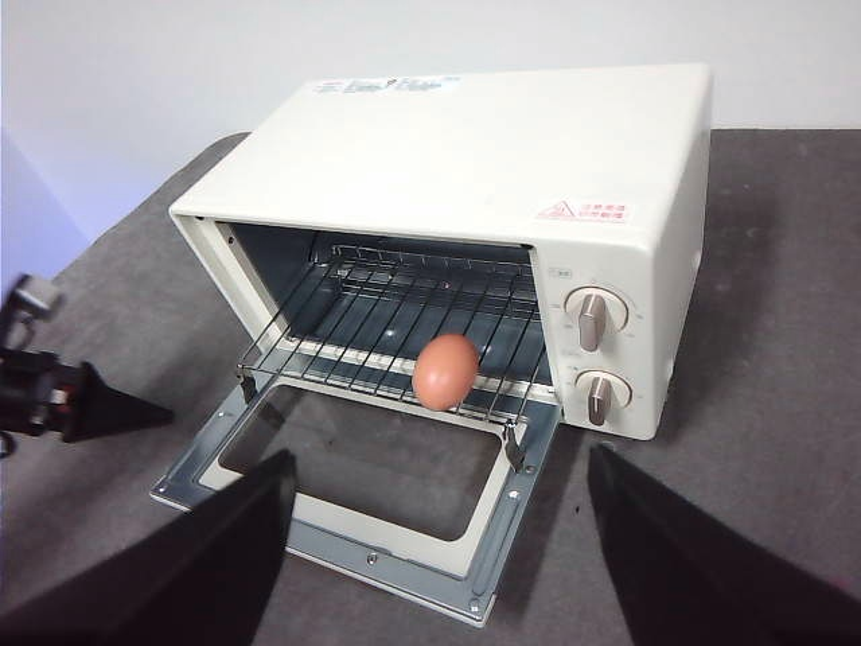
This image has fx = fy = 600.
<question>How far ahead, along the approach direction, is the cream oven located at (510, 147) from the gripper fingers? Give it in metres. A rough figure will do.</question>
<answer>0.32</answer>
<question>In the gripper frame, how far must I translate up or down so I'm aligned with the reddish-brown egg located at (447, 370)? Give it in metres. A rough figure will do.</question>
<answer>0.11 down</answer>
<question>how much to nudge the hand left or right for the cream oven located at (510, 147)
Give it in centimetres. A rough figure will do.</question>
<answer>5 to the right</answer>
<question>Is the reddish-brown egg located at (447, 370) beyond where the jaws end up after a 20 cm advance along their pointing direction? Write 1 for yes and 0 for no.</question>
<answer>1</answer>
